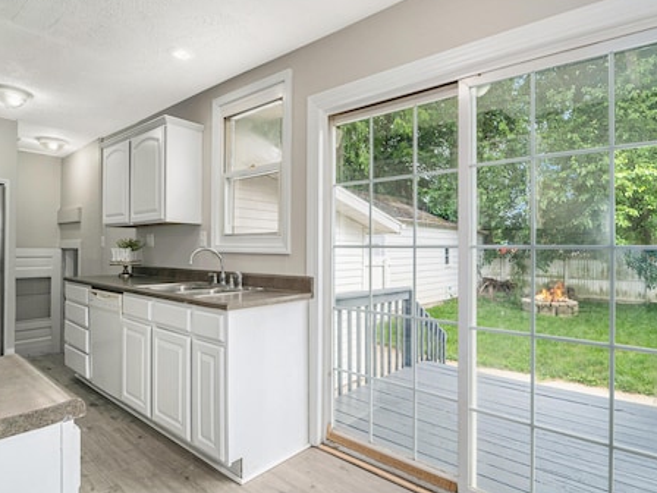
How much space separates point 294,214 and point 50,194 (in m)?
4.24

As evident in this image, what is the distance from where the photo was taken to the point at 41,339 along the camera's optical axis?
15.1ft

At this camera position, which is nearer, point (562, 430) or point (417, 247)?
point (562, 430)

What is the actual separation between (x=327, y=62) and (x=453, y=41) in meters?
0.79

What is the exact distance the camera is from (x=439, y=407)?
82.0 inches

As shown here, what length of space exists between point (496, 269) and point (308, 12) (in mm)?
1635

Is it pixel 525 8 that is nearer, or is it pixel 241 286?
pixel 525 8

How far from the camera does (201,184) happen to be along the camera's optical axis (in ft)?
11.0

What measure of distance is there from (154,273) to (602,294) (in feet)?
11.4

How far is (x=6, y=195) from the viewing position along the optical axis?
3.89 meters

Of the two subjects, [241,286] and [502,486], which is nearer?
[502,486]

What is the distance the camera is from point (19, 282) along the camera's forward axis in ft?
15.1

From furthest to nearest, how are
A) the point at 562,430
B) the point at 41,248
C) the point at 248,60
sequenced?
the point at 41,248
the point at 248,60
the point at 562,430

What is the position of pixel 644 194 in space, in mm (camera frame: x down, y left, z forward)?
(-191, -1158, 1532)

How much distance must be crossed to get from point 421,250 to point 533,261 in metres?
0.55

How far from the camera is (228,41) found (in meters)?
2.48

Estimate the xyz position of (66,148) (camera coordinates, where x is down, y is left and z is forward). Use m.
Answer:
(-1.17, 3.15, 4.88)

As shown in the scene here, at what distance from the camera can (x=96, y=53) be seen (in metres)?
2.63

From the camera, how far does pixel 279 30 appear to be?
236 cm

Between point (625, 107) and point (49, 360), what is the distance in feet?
17.1

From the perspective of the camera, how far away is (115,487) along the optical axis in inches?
79.7

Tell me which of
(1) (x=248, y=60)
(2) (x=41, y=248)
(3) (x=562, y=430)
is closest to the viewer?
(3) (x=562, y=430)

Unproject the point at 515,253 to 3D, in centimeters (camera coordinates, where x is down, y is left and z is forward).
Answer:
(3, -82, 182)
